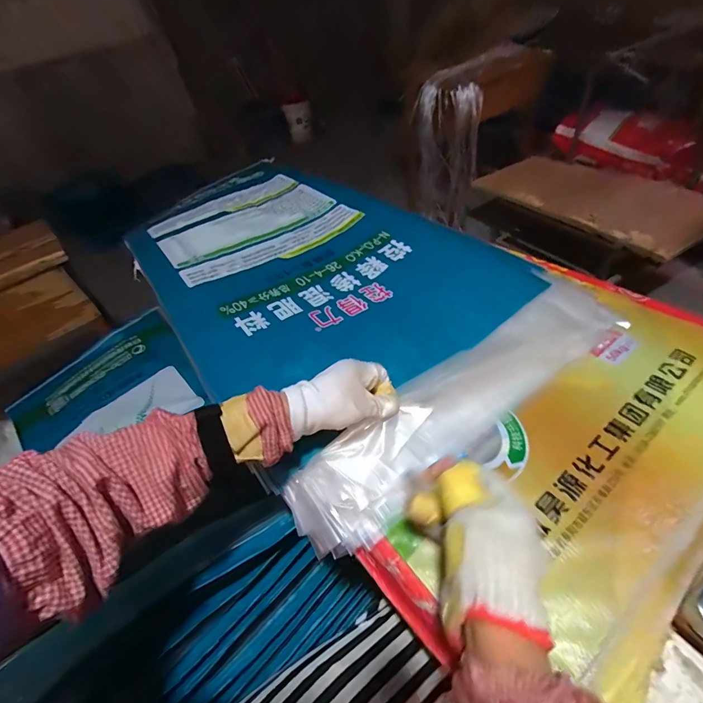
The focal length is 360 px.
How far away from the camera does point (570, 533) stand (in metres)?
0.322

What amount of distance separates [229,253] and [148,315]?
45.4 centimetres

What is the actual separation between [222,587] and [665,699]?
420 mm

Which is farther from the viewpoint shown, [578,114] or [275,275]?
[578,114]

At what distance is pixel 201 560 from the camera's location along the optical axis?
0.402 meters

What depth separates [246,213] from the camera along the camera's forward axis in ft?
2.696

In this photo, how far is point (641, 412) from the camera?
1.283ft

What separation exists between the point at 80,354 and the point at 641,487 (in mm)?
1244

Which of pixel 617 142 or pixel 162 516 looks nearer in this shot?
pixel 162 516

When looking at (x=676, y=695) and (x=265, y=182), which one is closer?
(x=676, y=695)

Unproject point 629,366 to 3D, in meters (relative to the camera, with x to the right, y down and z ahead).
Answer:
(0.338, 0.018, 0.436)

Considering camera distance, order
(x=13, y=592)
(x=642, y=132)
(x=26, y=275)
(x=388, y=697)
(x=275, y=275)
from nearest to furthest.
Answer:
(x=13, y=592)
(x=388, y=697)
(x=275, y=275)
(x=26, y=275)
(x=642, y=132)

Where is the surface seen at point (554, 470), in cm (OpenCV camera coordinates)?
(20.6, 12.0, 36.3)

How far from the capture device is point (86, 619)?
0.341 m

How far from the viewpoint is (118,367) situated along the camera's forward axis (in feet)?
3.172

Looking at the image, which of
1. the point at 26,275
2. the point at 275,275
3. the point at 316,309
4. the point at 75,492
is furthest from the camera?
the point at 26,275

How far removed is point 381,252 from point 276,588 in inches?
21.36

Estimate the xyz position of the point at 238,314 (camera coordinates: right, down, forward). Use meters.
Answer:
(-0.176, -0.058, 0.555)

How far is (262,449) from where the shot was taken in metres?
0.318

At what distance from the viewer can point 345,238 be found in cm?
69.6

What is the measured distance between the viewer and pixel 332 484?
369mm

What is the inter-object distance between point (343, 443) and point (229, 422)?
0.129 meters

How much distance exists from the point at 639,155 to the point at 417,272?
1838 mm
